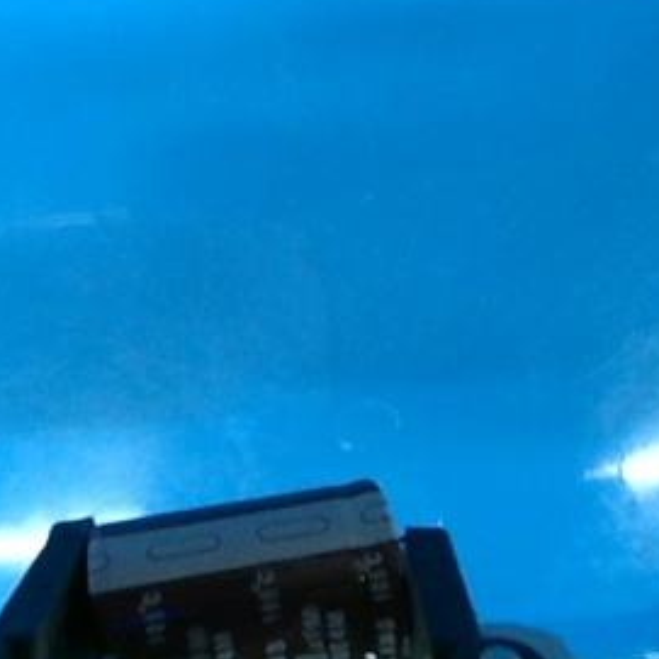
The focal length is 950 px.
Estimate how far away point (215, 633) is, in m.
0.14
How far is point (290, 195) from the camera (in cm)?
18.5
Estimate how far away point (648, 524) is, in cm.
25.4
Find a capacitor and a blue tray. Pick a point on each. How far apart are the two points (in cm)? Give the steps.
Capacitor: at (261, 601), depth: about 13.7 cm
Blue tray: at (618, 212), depth: about 19.3 cm
Offset across the image: about 9.2 cm
Depth offset = 19.3 - 13.7 = 5.6 cm
Distance = sqrt(offset across the image^2 + depth offset^2) = sqrt(9.2^2 + 5.6^2) = 10.8 cm
